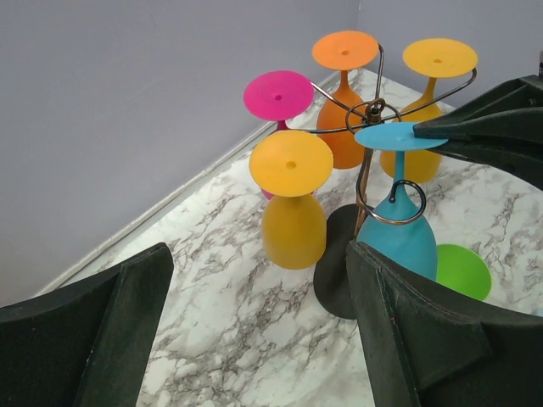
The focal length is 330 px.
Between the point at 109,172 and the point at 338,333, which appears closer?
the point at 338,333

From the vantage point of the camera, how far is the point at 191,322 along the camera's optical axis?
1.864ft

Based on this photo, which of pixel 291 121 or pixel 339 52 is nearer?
pixel 339 52

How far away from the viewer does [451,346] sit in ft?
0.209

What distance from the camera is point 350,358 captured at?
1.673 ft

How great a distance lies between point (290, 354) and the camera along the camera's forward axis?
0.523 m

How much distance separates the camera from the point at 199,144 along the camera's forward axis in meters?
0.723

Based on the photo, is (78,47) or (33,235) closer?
(78,47)

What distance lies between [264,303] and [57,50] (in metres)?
0.485

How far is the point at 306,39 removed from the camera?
2.547 ft

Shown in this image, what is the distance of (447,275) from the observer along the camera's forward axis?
452mm

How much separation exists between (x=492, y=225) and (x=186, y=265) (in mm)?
575

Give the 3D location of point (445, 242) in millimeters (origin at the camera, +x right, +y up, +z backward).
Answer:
(311, -62, -600)

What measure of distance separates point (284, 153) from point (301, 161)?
1.8cm

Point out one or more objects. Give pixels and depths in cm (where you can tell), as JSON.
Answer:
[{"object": "yellow glass", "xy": [293, 220]}, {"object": "pink glass", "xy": [279, 95]}, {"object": "teal glass", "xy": [398, 242]}, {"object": "orange glass", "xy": [341, 149]}, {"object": "rack", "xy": [333, 284], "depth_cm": 56.0}]

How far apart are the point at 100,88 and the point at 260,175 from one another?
370mm

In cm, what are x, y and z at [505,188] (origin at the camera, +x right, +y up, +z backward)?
(45.3, 3.8, -64.7)

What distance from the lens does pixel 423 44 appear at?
0.373 meters
